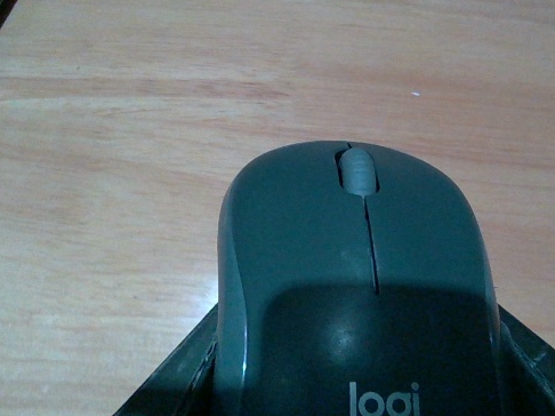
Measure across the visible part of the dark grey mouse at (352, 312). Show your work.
True size ≈ 5.1 cm
Opposite edges: (219, 312), (497, 312)
Size in pixels = 497 − 219 = 278 px
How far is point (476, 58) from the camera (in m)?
0.202
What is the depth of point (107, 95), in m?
0.173
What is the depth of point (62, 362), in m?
0.120
